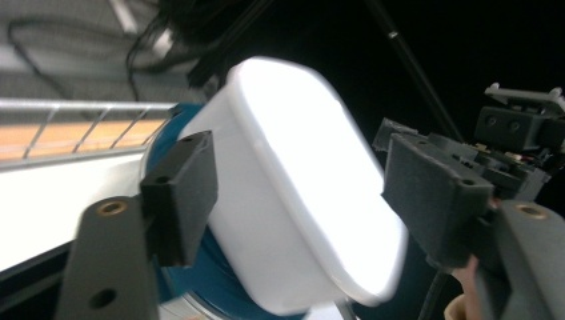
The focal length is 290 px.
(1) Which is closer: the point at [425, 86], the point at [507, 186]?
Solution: Should be the point at [507, 186].
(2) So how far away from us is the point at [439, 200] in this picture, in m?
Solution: The depth is 0.079 meters.
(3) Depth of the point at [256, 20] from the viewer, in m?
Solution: Around 1.468 meters.
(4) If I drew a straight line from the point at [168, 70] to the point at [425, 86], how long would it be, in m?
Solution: Roughly 1.467 meters in a straight line.
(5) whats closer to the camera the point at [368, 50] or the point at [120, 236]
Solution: That's the point at [120, 236].
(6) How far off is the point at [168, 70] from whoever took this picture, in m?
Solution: 1.805 meters from the camera.
